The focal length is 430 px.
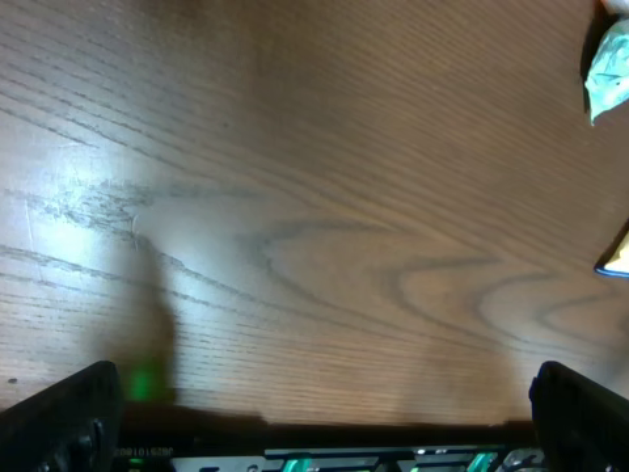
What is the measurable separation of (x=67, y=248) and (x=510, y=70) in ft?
0.973

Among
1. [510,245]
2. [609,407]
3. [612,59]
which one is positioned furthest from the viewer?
[510,245]

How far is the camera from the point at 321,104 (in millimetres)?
250

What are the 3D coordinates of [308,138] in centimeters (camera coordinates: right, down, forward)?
(-0.3, -5.9, 25.7)

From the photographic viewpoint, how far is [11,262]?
236 mm

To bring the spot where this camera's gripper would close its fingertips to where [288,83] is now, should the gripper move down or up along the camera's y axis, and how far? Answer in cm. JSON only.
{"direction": "up", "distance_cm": 11.9}

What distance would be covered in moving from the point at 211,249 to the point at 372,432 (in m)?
0.270

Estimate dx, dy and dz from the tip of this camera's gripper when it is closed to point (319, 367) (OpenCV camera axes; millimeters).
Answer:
(3, 76, 259)

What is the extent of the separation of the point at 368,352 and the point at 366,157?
17.5 centimetres

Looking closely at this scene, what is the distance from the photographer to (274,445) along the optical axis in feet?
1.207

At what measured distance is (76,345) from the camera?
27.3cm

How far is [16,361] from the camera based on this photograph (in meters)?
0.265

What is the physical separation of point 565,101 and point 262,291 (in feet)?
0.850

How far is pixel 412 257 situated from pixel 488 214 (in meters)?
0.071

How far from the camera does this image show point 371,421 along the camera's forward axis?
41.3cm

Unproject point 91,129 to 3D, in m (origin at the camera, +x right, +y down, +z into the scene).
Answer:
(-0.114, -0.054, 0.218)

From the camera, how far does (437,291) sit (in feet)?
1.171

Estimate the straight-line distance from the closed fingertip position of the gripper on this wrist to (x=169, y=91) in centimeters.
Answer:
18.3

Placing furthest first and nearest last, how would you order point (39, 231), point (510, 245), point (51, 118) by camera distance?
1. point (510, 245)
2. point (39, 231)
3. point (51, 118)

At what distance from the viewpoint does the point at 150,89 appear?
218 millimetres

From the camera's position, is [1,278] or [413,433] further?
[413,433]

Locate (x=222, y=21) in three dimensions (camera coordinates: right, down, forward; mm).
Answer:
(-46, -108, 214)

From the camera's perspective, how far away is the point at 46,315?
257 millimetres

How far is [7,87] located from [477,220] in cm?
30.9

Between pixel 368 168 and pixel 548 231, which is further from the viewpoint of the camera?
pixel 548 231

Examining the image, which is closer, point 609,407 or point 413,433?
point 609,407

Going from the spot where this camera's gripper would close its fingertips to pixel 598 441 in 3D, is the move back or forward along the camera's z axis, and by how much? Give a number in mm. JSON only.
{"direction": "back", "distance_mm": 25}
